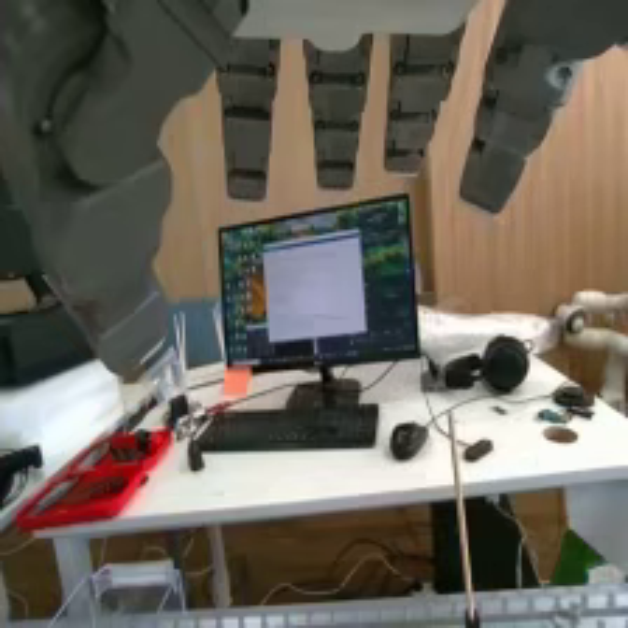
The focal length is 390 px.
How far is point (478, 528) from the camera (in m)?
1.013
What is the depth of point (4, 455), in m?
0.915
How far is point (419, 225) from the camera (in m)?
2.619
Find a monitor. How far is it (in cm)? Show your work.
Pixel: (318, 287)
Edge pixels: (224, 291), (414, 278)
Size in pixels = √((414 - 224)² + (291 - 278)²) = 190 px
Real size ≈ 53.4 cm
Distance = focal length · real size / size in pixels = 390 · 53.4 / 190 = 109.6 cm
